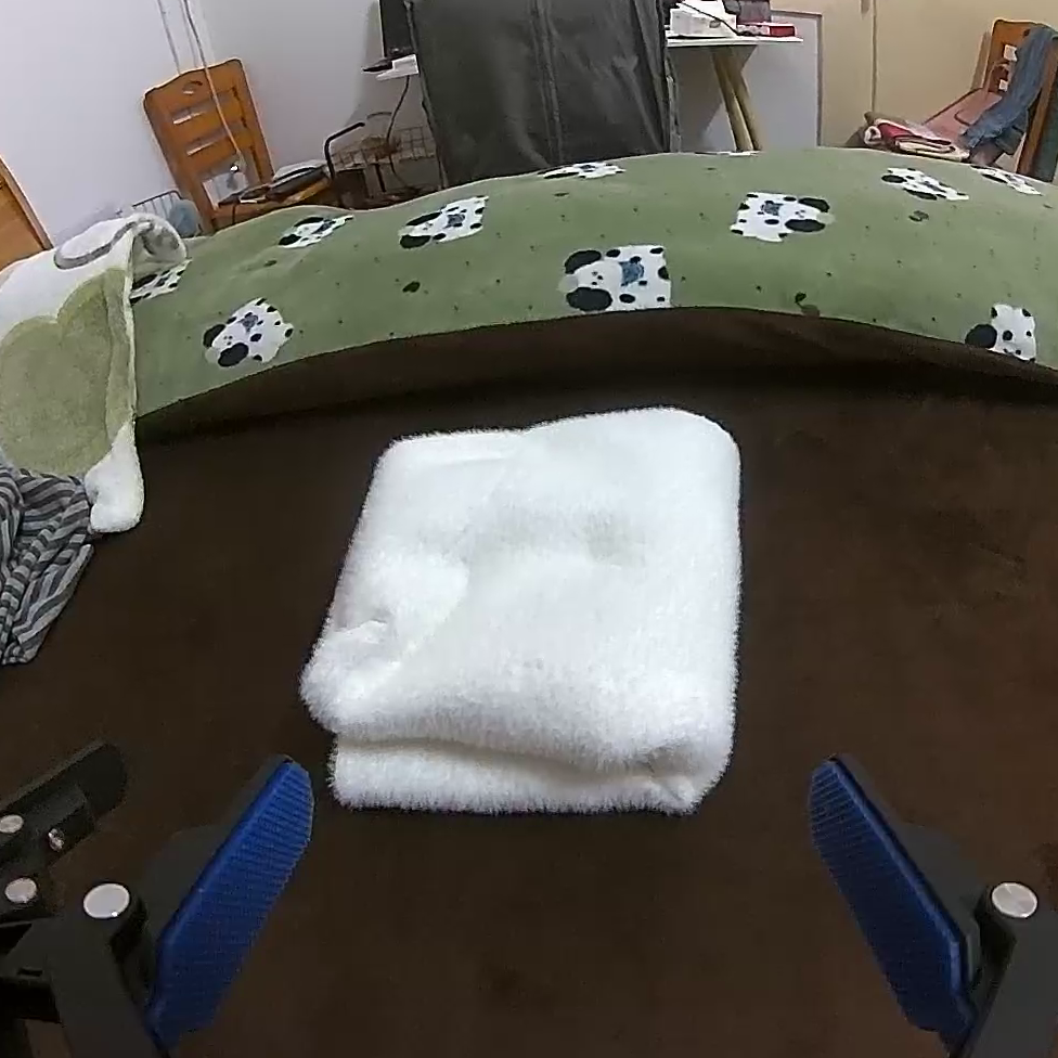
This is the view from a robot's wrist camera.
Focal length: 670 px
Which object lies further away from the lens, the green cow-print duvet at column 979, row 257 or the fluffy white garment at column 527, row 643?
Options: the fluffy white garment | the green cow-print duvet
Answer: the green cow-print duvet
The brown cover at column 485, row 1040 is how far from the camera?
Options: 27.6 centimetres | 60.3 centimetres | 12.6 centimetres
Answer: 27.6 centimetres
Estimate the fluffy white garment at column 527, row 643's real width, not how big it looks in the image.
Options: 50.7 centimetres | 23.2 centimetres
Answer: 23.2 centimetres
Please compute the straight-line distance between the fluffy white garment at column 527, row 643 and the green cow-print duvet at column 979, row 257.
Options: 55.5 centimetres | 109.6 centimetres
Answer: 55.5 centimetres
